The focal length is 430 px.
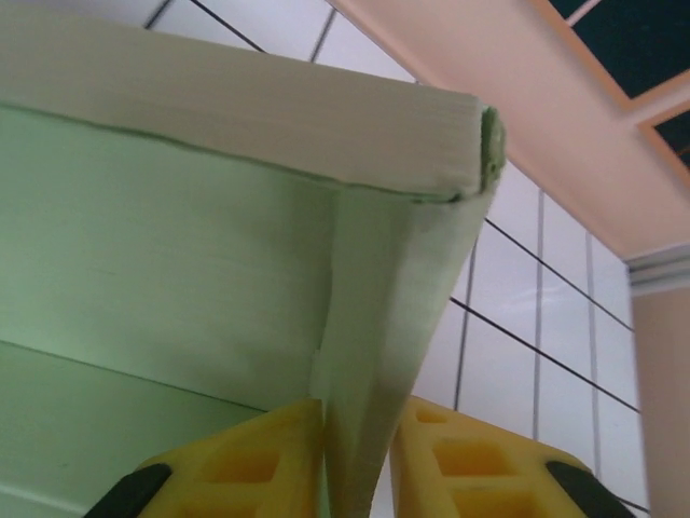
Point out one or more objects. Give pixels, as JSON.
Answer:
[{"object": "paper box", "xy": [377, 324]}]

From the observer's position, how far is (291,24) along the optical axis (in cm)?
33.0

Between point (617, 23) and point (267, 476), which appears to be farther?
point (617, 23)

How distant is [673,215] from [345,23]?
18.00 inches

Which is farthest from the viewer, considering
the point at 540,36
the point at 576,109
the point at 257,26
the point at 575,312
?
the point at 575,312

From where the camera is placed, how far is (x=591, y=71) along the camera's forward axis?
0.395 metres

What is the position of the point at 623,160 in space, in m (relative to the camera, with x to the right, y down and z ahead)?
(0.310, -0.115, 0.469)

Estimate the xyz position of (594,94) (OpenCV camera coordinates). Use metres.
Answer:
(0.245, -0.165, 0.413)

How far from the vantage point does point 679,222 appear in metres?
0.529

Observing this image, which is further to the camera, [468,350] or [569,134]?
[569,134]

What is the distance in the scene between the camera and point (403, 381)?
61 millimetres

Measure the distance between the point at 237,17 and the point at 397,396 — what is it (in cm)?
31.9

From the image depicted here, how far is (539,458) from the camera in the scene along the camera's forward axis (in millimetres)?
64

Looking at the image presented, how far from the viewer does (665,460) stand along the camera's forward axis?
48.3cm

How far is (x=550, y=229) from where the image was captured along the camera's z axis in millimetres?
478

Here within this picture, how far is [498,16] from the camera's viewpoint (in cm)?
37.3

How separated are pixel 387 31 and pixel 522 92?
0.491ft

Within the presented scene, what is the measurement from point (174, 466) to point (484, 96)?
1.513 feet
